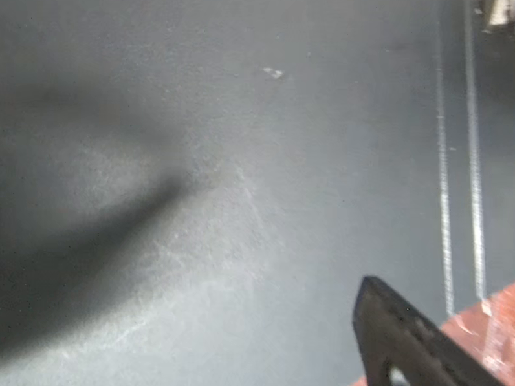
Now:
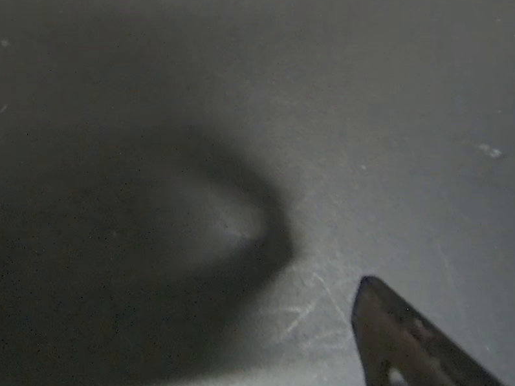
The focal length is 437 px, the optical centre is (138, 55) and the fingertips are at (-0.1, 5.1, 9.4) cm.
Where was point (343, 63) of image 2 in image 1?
[136, 0]
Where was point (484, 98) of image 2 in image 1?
[265, 26]
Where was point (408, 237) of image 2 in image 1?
[211, 158]
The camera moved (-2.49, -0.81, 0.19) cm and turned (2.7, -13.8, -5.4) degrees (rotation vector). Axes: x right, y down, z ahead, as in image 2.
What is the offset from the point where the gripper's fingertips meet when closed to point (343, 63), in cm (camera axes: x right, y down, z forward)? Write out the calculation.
In image 1: (136, 0)
Lens distortion: small
Corrected for the turn = (136, 0) rotated by (-2.7, 13.8, 5.4) degrees = (247, 25)
Disparity in x = 247 - 343 = -96 px
Pixels from centre = 247 - 138 = 109 px
Depth = (focal length × move right - pixels from centre × move ahead) / disparity = (437 × (-2.49) - 109 × 0.19) / (-96) = (-1088.13 - 20.71) / (-96) = -1108.84 / (-96) = 11.6 cm
Right of the camera = (x - centre x) × depth / focal length = (343 - 138) × 11.6 / 437 = 5.4 cm
Down from the camera = (y - centre y) × depth / focal length = (63 - 55) × 11.6 / 437 = 0.2 cm
Offset = (right, down, depth) - fingertips = (5.4, 0.2, 11.6) - (-0.1, 5.1, 9.4) = (5.5, -4.9, 2.2) cm
Between the fingers? no
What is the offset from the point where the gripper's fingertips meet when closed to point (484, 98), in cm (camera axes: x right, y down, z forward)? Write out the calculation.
In image 1: (265, 26)
Lens distortion: small
Corrected for the turn = (265, 26) rotated by (-2.7, 13.8, 5.4) degrees = (391, 63)
Disparity in x = 391 - 484 = -93 px
Pixels from centre = 391 - 138 = 253 px
Depth = (focal length × move right - pixels from centre × move ahead) / disparity = (437 × (-2.49) - 253 × 0.19) / (-93) = (-1088.13 - 48.07) / (-93) = -1136.2 / (-93) = 12.2 cm
Right of the camera = (x - centre x) × depth / focal length = (484 - 138) × 12.2 / 437 = 9.7 cm
Down from the camera = (y - centre y) × depth / focal length = (98 - 55) × 12.2 / 437 = 1.2 cm
Offset = (right, down, depth) - fingertips = (9.7, 1.2, 12.2) - (-0.1, 5.1, 9.4) = (9.8, -3.9, 2.8) cm
Between the fingers? no
